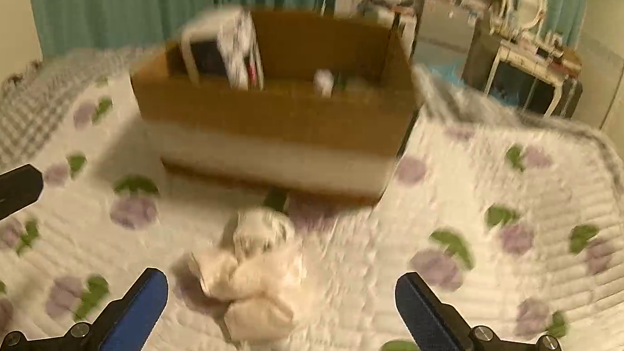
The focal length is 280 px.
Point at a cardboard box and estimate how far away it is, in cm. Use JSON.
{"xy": [283, 122], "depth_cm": 17.9}
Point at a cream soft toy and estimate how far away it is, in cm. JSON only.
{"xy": [254, 280], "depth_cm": 15.8}
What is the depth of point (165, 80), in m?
0.172
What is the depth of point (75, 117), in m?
0.311
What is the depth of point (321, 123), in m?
0.174
